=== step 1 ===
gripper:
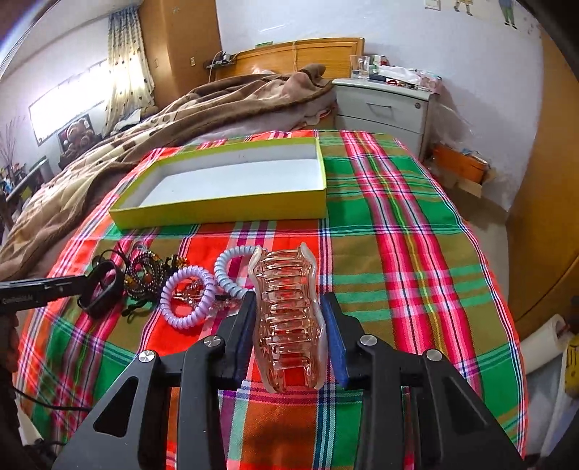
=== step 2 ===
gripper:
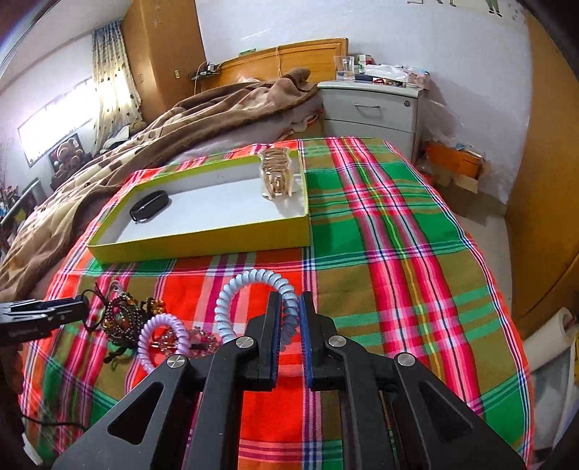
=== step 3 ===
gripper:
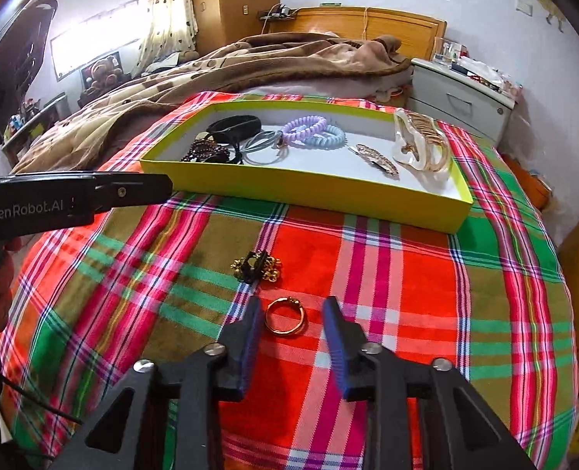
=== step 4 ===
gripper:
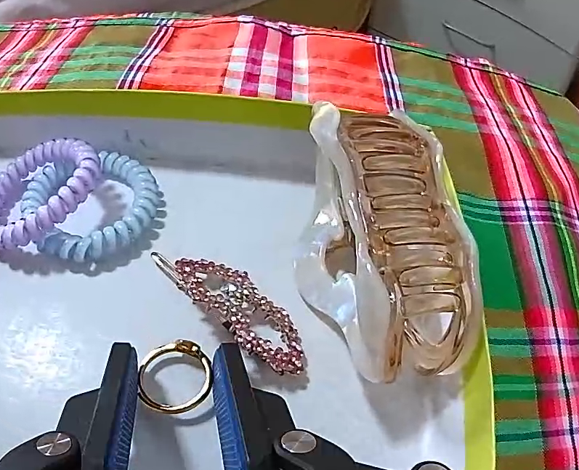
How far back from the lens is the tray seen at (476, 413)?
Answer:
10.4 centimetres.
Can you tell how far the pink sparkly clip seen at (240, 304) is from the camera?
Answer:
The camera is 13.8 centimetres from the pink sparkly clip seen at (240, 304).
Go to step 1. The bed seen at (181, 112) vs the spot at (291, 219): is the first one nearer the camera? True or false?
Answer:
false
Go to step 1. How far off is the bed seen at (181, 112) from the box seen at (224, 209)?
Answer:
Estimated: 107.6 centimetres.
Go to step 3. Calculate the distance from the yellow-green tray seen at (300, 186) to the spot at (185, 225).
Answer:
9.0 centimetres or so.
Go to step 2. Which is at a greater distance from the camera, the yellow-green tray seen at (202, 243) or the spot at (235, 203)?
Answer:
My answer is the spot at (235, 203).
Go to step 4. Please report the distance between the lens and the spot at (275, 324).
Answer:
Close to 13.7 centimetres.
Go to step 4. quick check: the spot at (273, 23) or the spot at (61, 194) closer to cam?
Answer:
Closer: the spot at (61, 194)
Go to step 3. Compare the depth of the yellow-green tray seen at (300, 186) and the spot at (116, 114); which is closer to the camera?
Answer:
The yellow-green tray seen at (300, 186), I think.
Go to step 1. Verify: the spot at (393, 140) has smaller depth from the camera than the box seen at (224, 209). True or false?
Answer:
false
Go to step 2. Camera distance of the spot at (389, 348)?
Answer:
The depth is 12.3 centimetres.
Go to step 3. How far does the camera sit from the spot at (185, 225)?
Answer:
Maybe 16.7 centimetres.
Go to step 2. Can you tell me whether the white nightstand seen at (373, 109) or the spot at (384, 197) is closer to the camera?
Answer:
The spot at (384, 197) is closer to the camera.
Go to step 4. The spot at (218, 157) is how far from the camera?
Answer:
Approximately 17.4 centimetres.
